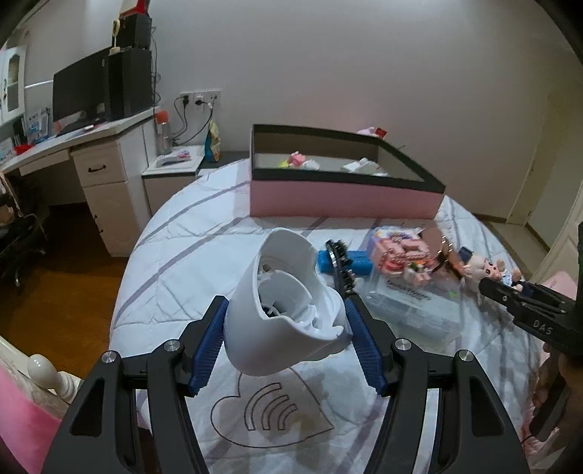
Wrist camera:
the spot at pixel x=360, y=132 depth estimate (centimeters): 121.6
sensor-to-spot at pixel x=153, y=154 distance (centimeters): 103.3
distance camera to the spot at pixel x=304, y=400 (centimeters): 11.2
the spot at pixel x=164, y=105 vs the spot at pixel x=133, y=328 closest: spot at pixel x=133, y=328
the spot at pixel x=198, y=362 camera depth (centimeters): 6.6
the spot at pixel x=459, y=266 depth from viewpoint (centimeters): 17.9
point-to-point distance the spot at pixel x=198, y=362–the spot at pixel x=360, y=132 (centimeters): 139.7
